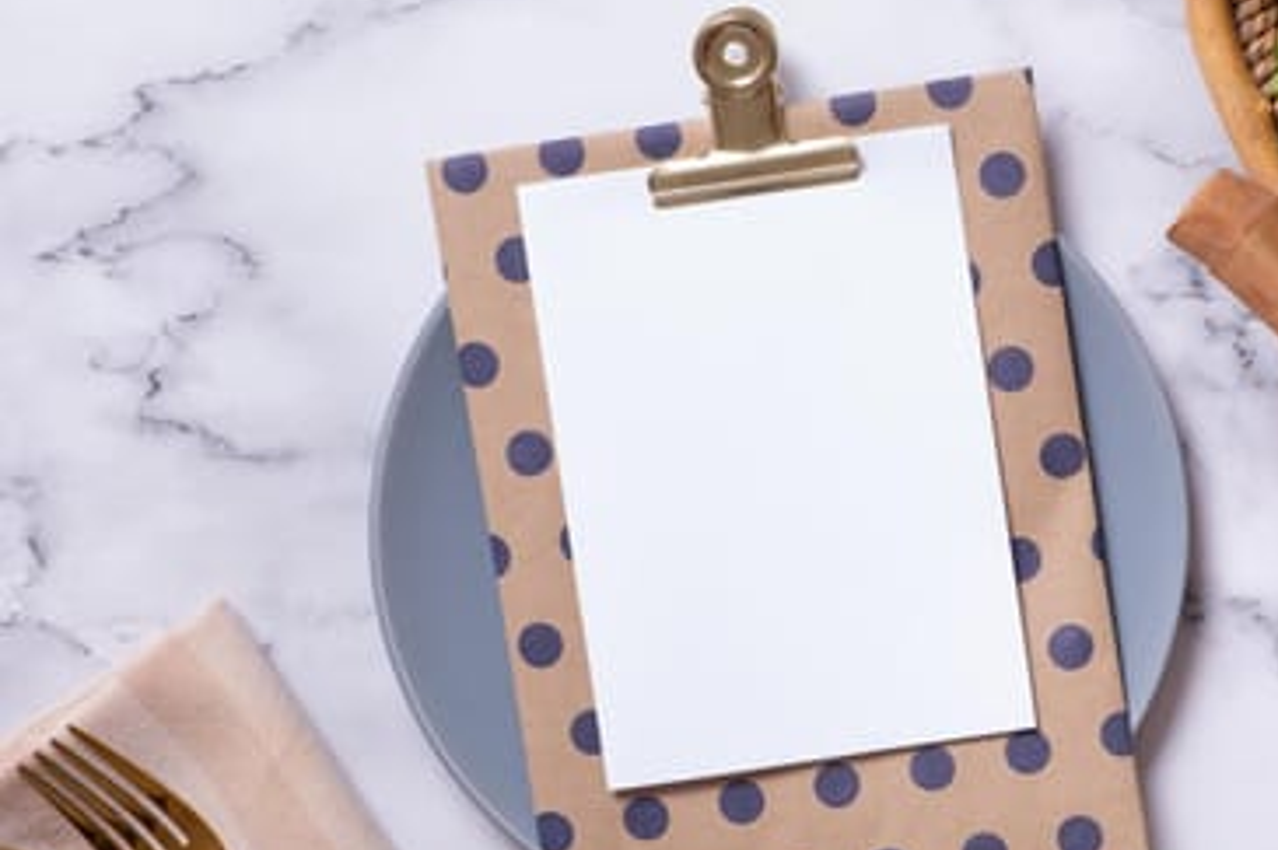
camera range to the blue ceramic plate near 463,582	109.3 cm
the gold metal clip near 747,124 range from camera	106.3 cm
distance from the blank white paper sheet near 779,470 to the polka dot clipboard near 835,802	11.1 cm
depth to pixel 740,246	107.4 cm
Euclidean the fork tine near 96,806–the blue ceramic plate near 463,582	14.0 cm
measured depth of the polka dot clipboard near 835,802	109.1 cm
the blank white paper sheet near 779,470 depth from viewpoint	108.4 cm
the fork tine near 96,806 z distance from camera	108.7 cm
